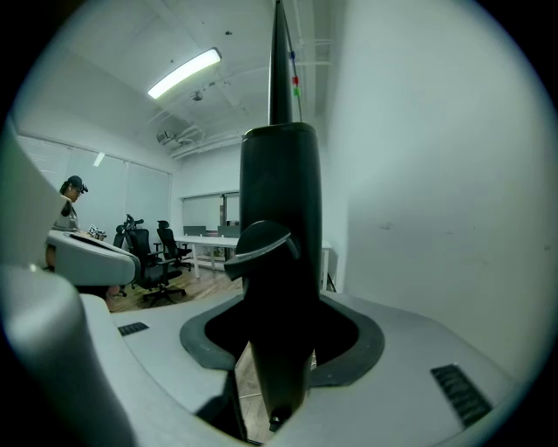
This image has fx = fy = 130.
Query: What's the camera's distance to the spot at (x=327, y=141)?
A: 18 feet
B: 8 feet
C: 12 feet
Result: B
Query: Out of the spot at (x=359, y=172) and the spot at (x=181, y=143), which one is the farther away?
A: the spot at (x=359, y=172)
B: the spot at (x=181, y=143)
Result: B
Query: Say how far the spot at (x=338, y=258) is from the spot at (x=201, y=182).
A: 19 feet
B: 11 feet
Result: B
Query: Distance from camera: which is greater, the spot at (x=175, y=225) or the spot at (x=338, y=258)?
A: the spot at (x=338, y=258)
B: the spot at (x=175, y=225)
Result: B
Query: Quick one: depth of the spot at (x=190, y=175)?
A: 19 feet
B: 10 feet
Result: B
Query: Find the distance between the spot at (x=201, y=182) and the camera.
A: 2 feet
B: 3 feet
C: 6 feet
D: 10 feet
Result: D
